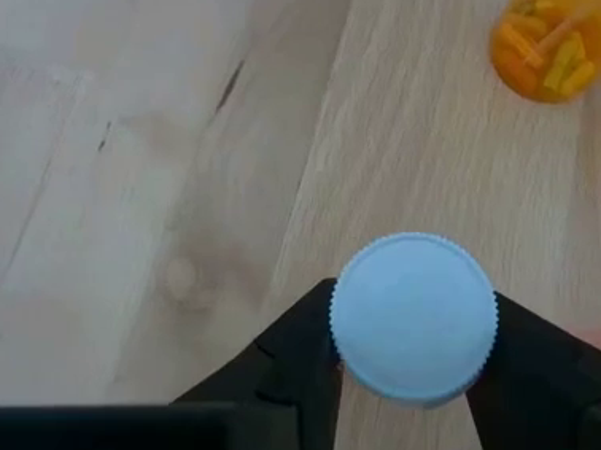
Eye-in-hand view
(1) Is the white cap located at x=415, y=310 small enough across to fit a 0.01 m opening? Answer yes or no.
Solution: no
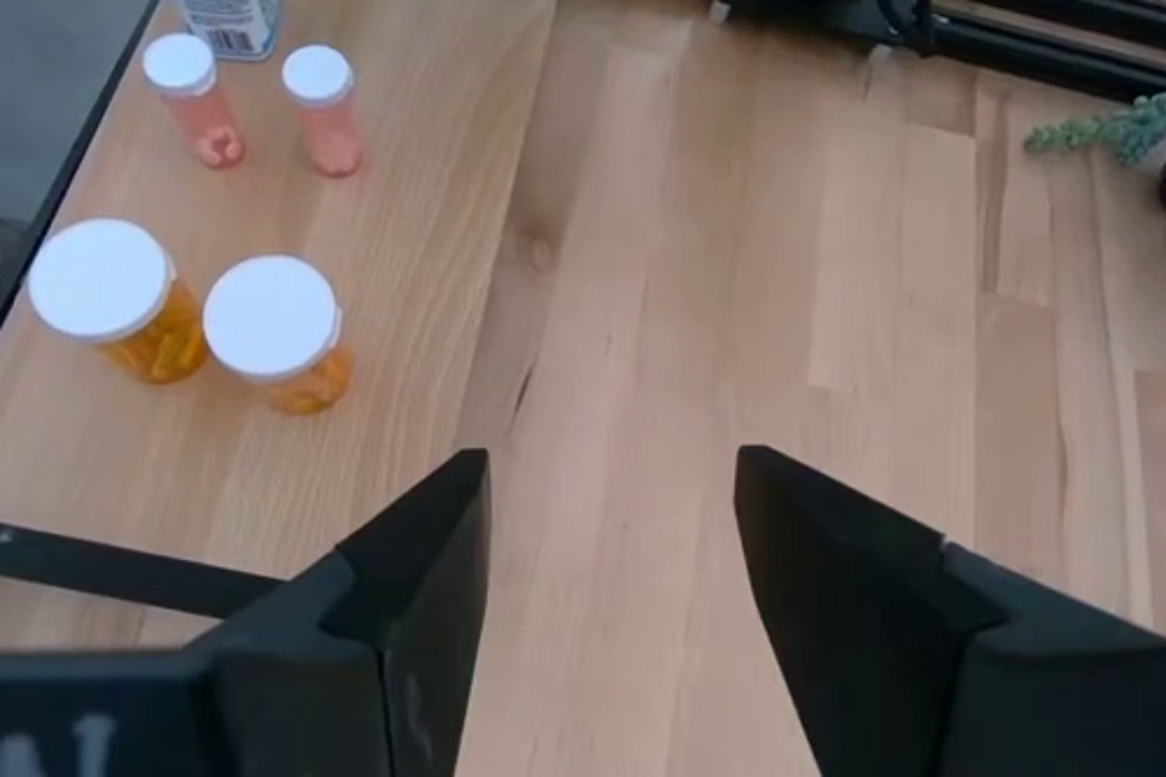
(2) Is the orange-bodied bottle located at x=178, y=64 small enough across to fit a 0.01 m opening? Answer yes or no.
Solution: no
